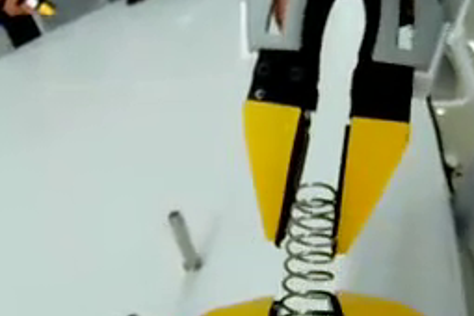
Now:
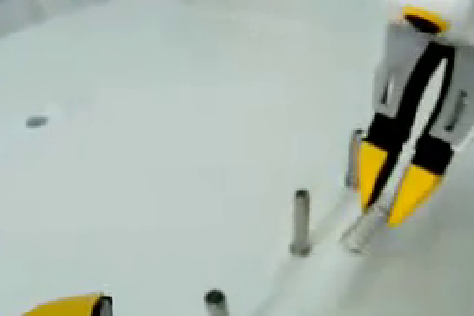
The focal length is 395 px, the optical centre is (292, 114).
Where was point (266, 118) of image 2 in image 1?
[103, 204]
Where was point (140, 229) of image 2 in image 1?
out of view
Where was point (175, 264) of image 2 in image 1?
out of view
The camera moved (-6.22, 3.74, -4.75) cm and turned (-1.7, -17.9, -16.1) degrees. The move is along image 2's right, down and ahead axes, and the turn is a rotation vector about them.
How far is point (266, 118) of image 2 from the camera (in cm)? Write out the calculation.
Same point in image 1: (103, 204)
Lens distortion: too large to triangulate
Depth by eye ≈ 47.1 cm
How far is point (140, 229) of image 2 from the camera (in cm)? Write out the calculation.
Same point in image 1: out of view, so can't triangulate
Depth by eye ≈ 30.5 cm
